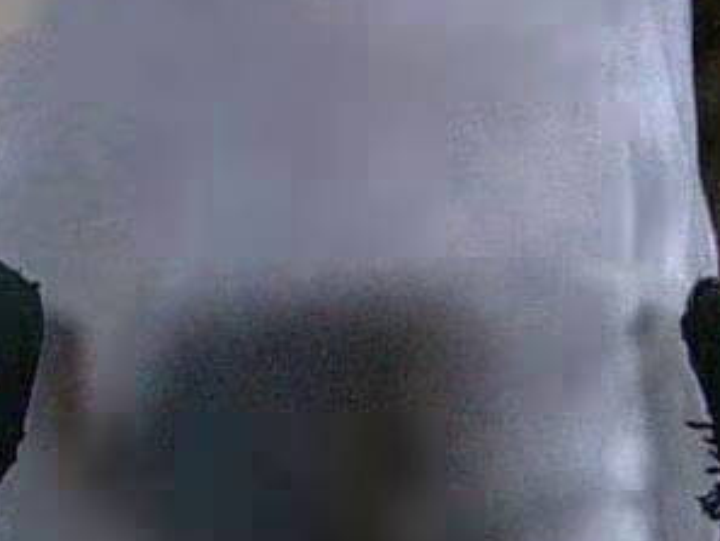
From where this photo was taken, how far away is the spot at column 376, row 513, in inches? Approx. 4.7 in
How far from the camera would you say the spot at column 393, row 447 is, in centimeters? Approx. 12.2 cm
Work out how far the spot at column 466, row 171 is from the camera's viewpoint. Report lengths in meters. Approx. 0.136 m
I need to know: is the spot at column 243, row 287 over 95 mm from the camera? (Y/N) Y
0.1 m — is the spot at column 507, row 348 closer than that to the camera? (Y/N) N
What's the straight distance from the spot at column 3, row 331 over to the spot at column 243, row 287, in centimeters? Approx. 4.4 cm
